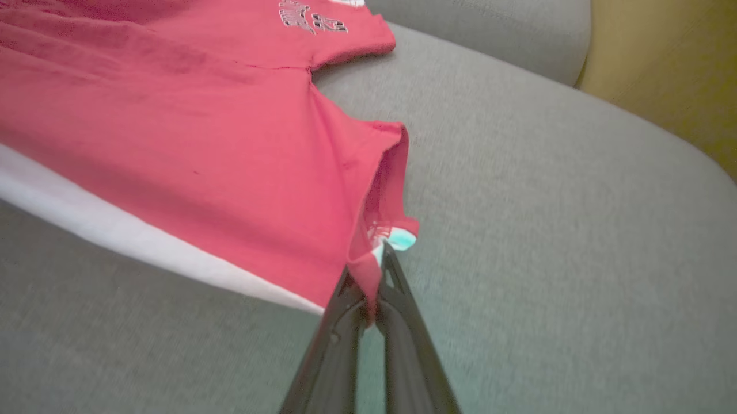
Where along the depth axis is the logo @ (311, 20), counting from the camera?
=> 11 inches
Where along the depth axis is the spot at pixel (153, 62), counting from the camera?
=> 8 inches
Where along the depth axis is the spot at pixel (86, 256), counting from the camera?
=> 6 inches
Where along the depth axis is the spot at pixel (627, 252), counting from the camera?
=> 9 inches
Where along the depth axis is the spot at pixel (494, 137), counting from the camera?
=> 10 inches
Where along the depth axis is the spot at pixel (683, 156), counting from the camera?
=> 12 inches
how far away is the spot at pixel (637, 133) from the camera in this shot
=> 12 inches
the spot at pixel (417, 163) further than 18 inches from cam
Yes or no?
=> no
